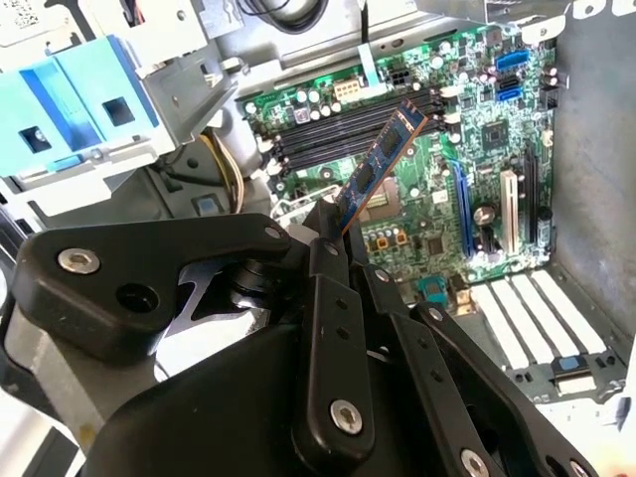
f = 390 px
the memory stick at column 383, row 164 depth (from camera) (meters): 0.133
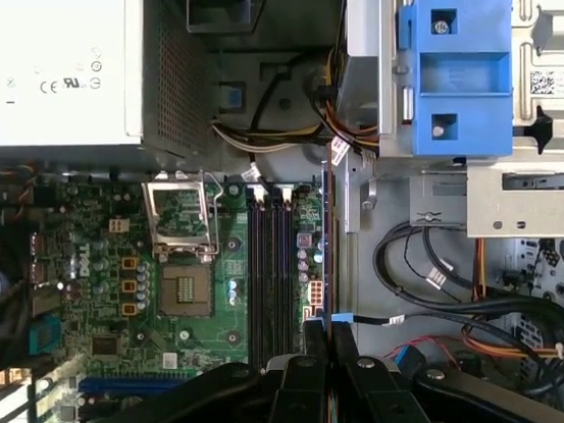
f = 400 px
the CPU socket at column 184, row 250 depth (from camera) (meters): 0.320
